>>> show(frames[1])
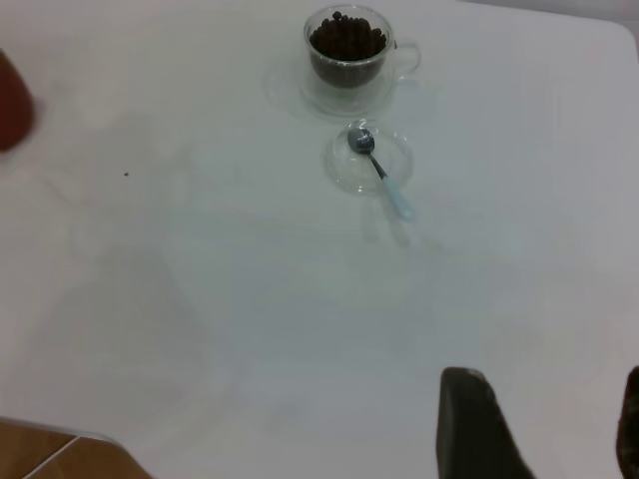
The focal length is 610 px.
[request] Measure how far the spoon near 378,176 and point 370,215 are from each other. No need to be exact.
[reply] roughly 2 in
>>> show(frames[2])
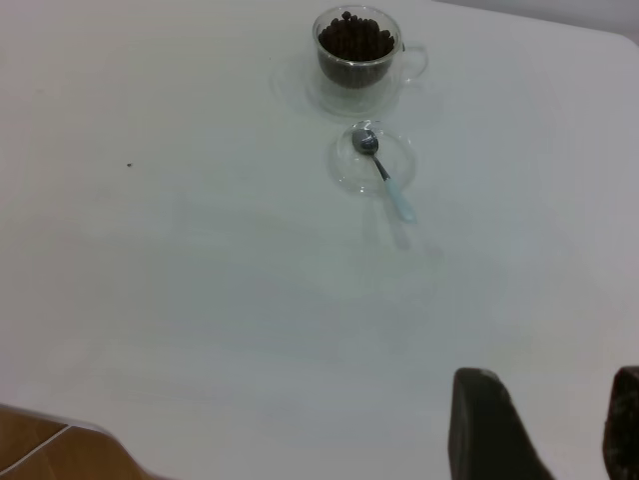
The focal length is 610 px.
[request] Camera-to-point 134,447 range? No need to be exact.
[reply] roughly 17 in
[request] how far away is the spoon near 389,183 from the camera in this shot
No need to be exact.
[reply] roughly 23 in
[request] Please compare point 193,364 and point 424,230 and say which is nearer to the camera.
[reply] point 193,364
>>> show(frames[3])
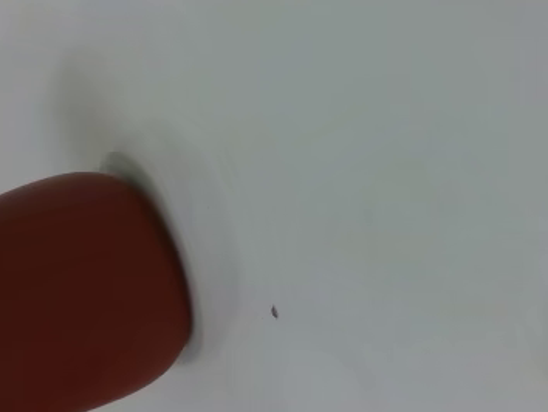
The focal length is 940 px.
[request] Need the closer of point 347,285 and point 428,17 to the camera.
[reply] point 428,17
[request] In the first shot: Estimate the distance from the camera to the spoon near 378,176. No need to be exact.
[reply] roughly 23 in
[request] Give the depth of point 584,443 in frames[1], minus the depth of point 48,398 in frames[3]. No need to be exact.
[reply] 4 in
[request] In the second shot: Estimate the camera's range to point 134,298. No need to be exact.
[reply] roughly 20 in
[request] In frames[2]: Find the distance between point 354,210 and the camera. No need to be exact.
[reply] roughly 22 in
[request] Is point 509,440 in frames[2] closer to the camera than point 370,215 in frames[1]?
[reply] yes
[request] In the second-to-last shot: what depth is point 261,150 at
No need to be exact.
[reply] roughly 23 in
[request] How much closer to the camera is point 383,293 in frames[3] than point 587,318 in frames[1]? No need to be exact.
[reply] 10 in
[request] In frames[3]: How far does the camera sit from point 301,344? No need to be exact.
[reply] roughly 12 in
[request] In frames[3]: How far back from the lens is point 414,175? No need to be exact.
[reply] roughly 9 in
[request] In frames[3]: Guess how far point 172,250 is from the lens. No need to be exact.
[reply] roughly 14 in
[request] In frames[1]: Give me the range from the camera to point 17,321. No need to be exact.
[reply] roughly 19 in
